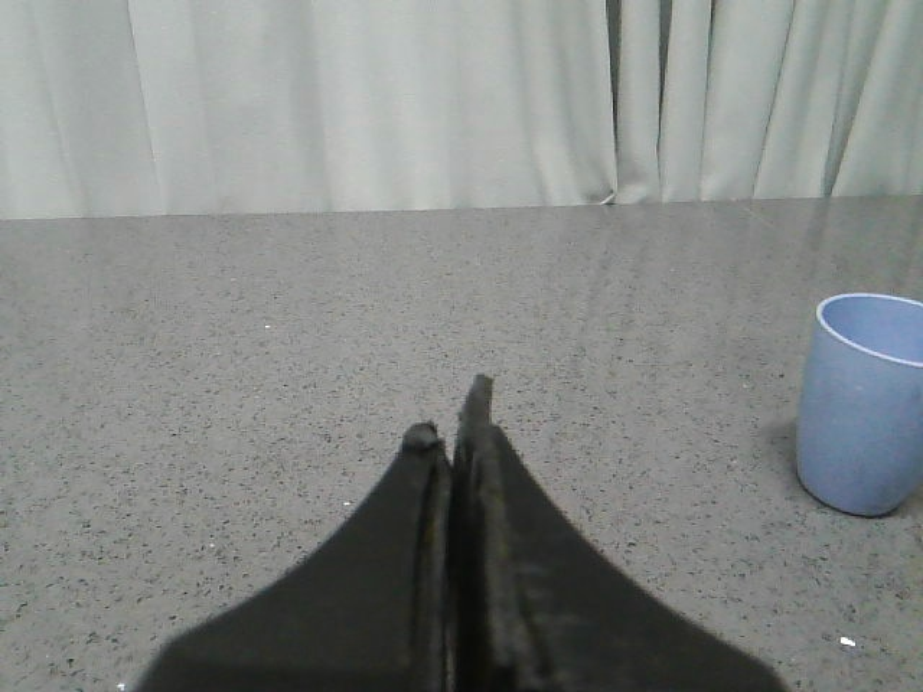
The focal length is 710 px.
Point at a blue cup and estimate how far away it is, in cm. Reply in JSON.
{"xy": [860, 417], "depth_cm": 35.9}
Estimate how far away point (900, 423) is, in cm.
35.3
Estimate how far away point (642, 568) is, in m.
0.357
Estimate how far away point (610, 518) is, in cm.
38.8
